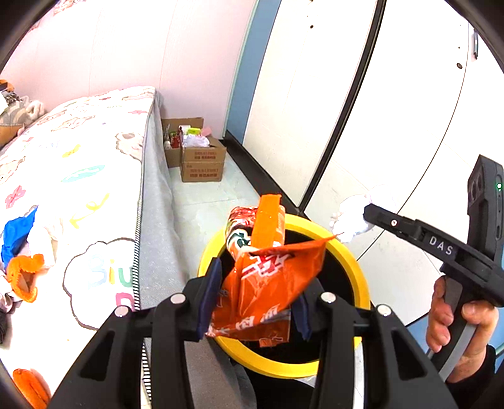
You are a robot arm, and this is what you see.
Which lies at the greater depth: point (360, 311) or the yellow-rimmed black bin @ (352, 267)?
yellow-rimmed black bin @ (352, 267)
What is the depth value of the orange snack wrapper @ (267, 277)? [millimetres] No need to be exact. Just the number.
87
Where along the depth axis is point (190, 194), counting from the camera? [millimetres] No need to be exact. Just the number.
1171
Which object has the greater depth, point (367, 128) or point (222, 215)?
point (222, 215)
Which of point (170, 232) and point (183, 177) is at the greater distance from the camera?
point (183, 177)
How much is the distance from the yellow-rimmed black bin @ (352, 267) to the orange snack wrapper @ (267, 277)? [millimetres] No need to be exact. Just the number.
285
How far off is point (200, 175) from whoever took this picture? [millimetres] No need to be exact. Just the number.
1249
